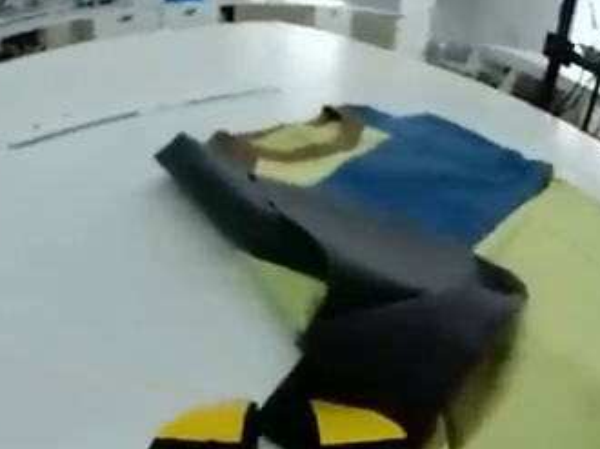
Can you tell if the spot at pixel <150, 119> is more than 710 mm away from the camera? no
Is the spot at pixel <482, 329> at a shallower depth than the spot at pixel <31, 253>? yes
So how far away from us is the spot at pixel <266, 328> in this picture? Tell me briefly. The camera is 151 mm from the spot at pixel <266, 328>.
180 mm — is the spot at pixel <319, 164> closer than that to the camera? no
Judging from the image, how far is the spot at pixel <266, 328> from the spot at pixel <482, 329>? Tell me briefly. Best guess: 83 mm.
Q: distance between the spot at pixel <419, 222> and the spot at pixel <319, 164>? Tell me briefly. About 82 mm apart.
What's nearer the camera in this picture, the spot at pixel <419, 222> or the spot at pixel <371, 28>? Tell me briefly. The nearer one is the spot at pixel <419, 222>.
